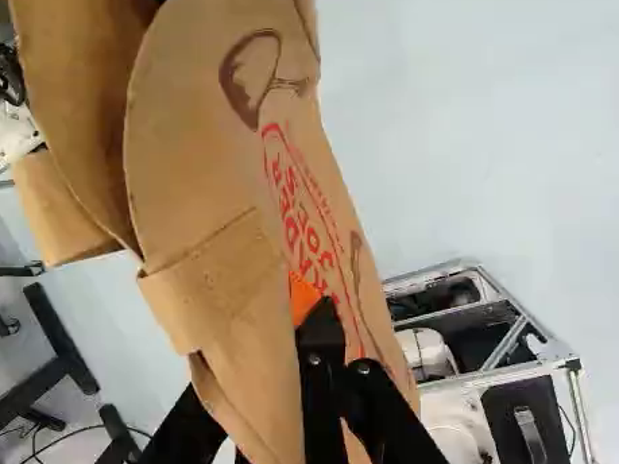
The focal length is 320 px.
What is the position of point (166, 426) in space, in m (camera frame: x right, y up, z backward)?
(-0.046, -0.062, -0.100)

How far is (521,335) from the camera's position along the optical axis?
2.327 feet

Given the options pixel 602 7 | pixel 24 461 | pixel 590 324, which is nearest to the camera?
pixel 602 7

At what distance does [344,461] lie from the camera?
0.093 m

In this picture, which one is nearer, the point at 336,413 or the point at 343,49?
the point at 336,413

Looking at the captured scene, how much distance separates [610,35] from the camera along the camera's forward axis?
0.922m

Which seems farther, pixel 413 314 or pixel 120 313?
pixel 120 313

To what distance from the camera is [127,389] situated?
1499mm

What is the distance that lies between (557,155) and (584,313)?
558mm

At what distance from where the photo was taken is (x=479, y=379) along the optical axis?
626 mm

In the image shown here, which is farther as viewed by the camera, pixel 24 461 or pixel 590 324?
pixel 24 461

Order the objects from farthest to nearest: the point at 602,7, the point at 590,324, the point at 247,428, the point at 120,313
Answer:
1. the point at 120,313
2. the point at 590,324
3. the point at 602,7
4. the point at 247,428

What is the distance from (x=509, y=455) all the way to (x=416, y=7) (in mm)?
1164

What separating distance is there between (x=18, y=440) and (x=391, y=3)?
108.95 inches

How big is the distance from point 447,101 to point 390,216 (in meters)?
0.396

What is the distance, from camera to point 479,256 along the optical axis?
1.135 meters

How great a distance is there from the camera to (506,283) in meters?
1.141

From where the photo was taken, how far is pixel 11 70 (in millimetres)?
666

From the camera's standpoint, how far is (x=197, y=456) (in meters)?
0.100

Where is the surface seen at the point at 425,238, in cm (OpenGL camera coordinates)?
(39.9, -2.0, -114.0)

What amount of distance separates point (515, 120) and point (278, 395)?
3.859ft

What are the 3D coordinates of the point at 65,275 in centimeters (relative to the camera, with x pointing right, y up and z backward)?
(-109.8, -19.7, -137.5)

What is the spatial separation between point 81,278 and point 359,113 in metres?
1.356
